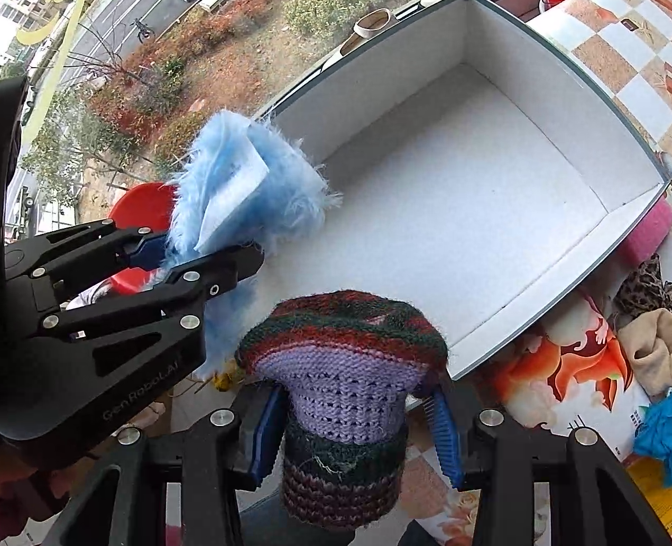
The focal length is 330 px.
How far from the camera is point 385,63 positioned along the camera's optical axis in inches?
8.32

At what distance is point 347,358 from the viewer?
0.079 metres

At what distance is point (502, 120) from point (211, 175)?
0.250 m

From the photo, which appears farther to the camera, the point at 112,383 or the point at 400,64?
the point at 400,64

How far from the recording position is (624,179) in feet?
0.534

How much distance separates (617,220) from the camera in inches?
6.42

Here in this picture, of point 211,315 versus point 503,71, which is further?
point 503,71

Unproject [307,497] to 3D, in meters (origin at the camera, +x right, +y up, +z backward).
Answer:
(-0.009, -0.065, -0.078)

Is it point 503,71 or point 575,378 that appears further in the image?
point 503,71

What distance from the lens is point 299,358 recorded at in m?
0.084

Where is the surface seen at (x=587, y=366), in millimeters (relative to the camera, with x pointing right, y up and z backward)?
(160, -61, -157)

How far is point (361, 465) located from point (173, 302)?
0.086m

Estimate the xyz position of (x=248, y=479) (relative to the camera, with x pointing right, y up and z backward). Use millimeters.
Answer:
(-22, -49, -65)

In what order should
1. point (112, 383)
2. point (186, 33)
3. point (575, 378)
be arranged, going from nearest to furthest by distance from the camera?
1. point (112, 383)
2. point (575, 378)
3. point (186, 33)

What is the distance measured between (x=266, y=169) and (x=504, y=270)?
0.203 metres

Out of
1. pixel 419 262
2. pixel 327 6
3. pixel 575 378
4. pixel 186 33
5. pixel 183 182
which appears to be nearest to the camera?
pixel 183 182

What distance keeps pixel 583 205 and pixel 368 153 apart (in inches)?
7.86

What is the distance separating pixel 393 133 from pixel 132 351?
26.7 cm

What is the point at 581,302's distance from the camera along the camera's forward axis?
0.165 meters

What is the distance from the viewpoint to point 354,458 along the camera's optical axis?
0.078 meters

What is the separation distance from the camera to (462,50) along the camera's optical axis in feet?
0.780

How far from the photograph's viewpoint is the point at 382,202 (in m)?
0.274

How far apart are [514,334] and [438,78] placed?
0.248m
